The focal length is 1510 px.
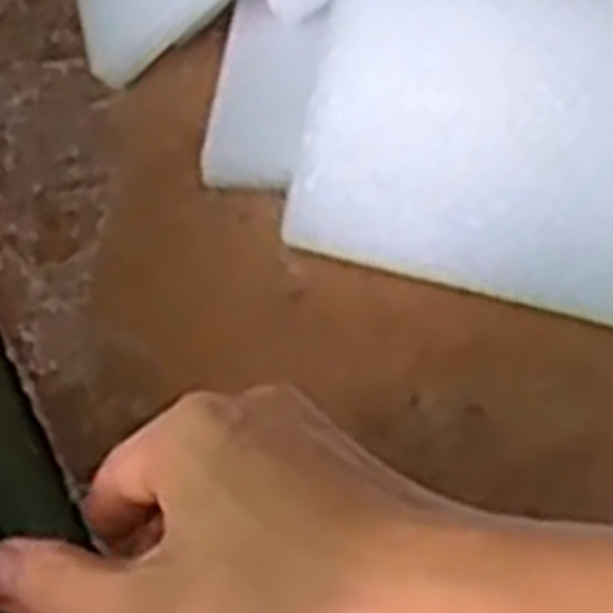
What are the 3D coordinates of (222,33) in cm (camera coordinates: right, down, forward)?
(-3.5, -11.7, 67.4)

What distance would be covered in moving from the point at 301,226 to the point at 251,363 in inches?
2.20

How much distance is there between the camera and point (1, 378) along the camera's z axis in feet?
1.905

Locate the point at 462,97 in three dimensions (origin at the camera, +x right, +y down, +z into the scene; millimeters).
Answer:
(57, -76, 556)

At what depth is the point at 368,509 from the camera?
365mm

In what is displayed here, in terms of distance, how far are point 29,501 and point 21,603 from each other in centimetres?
14.7

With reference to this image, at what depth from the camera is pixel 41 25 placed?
705 mm

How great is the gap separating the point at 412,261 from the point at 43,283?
14.2cm

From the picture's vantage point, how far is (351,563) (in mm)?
359

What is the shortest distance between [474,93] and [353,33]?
5.5cm

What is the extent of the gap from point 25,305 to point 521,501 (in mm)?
205

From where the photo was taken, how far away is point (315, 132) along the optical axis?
58.1cm

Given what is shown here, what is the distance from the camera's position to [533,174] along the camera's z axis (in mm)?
542

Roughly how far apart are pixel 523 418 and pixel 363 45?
0.154m

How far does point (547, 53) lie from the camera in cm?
54.7

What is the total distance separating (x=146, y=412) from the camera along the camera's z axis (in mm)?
545

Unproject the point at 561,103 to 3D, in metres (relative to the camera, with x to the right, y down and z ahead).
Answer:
(0.091, -0.072, 0.541)

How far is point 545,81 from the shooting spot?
0.544 m
